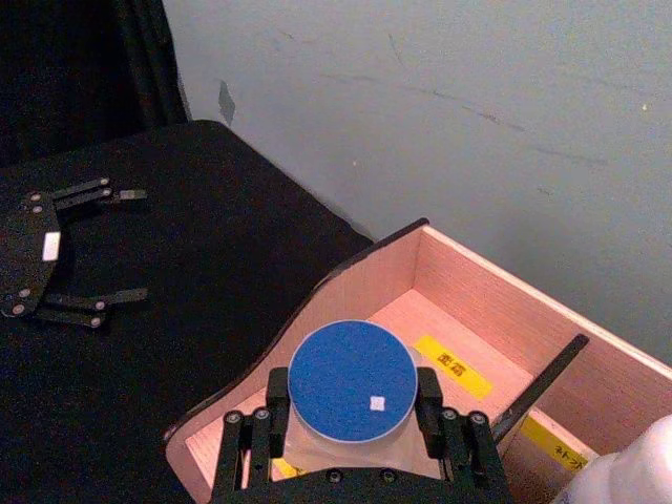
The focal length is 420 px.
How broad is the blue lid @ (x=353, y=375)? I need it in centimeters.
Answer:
About 4.5 cm
